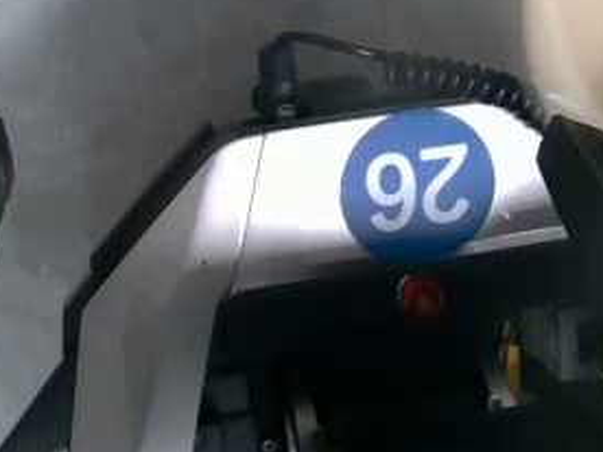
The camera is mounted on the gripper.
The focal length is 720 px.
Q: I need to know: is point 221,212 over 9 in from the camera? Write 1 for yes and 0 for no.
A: 1
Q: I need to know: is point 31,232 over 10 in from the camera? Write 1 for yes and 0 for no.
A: 1
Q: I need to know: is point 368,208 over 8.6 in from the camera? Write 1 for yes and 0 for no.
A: 1
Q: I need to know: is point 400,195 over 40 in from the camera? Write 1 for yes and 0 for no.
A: 0
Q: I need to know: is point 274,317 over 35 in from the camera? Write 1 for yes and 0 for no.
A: 0
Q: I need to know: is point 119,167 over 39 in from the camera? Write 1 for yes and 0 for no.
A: 0
